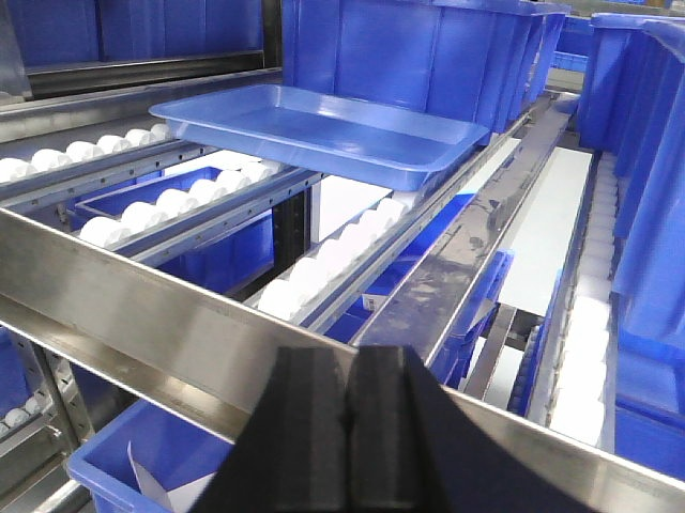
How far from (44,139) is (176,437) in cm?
43.8

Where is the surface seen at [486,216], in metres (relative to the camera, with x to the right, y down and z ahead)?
(0.118, -0.018, 0.431)

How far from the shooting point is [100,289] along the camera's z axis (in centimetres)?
32.8

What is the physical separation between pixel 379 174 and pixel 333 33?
314 millimetres

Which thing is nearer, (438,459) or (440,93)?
(438,459)

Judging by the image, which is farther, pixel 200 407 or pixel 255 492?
pixel 200 407

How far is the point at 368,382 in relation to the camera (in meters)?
0.10

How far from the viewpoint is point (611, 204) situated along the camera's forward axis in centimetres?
55.2

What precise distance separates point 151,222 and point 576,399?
1.024 ft

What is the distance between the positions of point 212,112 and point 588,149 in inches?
20.00

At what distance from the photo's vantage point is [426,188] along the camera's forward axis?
0.50m

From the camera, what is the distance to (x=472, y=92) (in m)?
0.67

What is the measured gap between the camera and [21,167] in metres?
0.47

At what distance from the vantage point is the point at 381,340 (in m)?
0.28

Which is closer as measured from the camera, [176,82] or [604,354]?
[604,354]

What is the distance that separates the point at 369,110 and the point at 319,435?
0.64 metres

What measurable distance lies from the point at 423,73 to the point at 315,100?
5.85 inches

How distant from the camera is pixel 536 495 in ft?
0.21

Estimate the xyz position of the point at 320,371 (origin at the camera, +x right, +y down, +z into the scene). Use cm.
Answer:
(-0.4, 2.4, 9.7)

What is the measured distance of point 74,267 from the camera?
33.1 cm

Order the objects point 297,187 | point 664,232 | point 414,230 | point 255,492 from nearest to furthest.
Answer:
1. point 255,492
2. point 664,232
3. point 414,230
4. point 297,187

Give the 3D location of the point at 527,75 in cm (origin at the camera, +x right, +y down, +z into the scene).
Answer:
(25.9, -22.9, 74.5)

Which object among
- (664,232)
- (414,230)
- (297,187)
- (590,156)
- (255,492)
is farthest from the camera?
(590,156)
